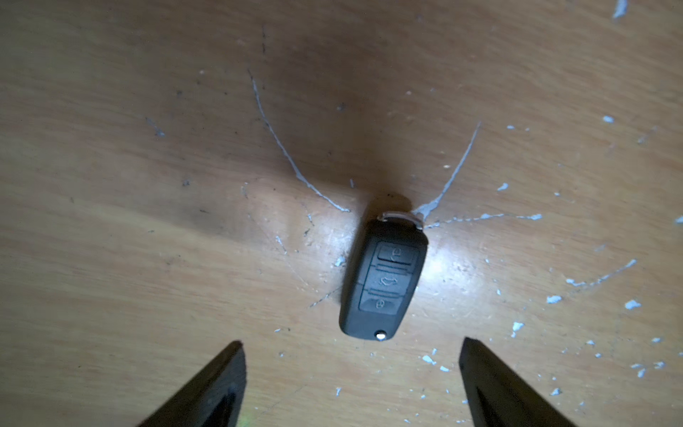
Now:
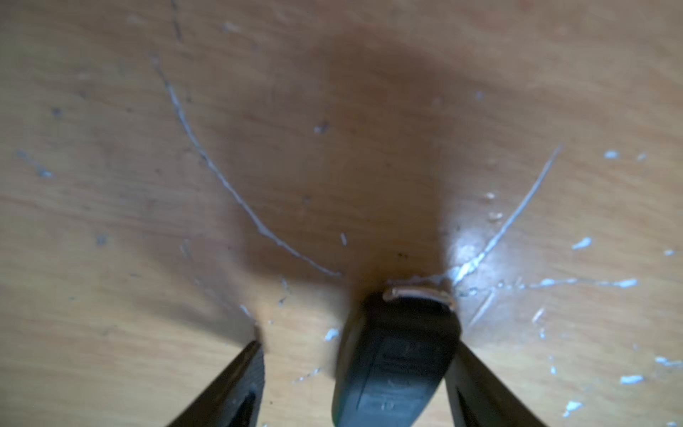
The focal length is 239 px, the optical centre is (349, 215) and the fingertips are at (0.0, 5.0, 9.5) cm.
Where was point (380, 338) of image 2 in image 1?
[376, 243]
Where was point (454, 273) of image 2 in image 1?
[424, 209]
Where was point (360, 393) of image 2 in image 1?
[362, 290]
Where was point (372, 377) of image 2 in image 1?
[370, 276]
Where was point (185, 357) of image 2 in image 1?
[228, 284]
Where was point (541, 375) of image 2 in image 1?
[490, 297]
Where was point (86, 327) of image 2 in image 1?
[156, 257]
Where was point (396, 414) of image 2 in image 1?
[387, 311]
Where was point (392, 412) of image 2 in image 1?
[383, 310]
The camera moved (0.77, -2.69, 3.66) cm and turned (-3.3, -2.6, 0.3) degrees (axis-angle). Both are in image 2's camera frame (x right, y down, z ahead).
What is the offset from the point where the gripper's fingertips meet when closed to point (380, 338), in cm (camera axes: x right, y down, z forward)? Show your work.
In image 1: (376, 243)
Lens distortion: small
Without the rotation = (376, 243) rotated by (3.3, 2.6, -0.3) degrees = (387, 229)
Disparity in y = 229 - 338 = -109 px
Pixels from centre = 229 - 215 = 14 px
Depth = (focal length · move down - pixels from centre · move ahead) / disparity = (239 · (-2.69) - 14 · 3.66) / (-109) = (-642.91 - 51.24) / (-109) = -694.15 / (-109) = 6.4 cm
Right of the camera ≈ 0.8 cm
Down from the camera ≈ 3.0 cm
Offset = (right, down, depth) - fingertips = (0.8, 3.0, 6.4) - (0.0, 5.0, 9.5) = (0.8, -2.0, -3.1) cm
Between the fingers? no
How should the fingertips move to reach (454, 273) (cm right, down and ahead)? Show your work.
In image 1: (424, 209)
Lens distortion: small
Without the rotation = (424, 209) rotated by (3.3, 2.6, -0.3) degrees = (436, 195)
Disparity in y = 195 - 273 = -78 px
Pixels from centre = 195 - 215 = -20 px
Depth = (focal length · move down - pixels from centre · move ahead) / disparity = (239 · (-2.69) - (-20) · 3.66) / (-78) = (-642.91 - (-73.2)) / (-78) = -569.71 / (-78) = 7.3 cm
Right of the camera = (x - centre x) · depth / focal length = (454 - 349) · 7.3 / 239 = 3.2 cm
Down from the camera = (y - centre y) · depth / focal length = (273 - 215) · 7.3 / 239 = 1.8 cm
Offset = (right, down, depth) - fingertips = (3.2, 1.8, 7.3) - (0.0, 5.0, 9.5) = (3.2, -3.2, -2.2) cm
Between the fingers? no
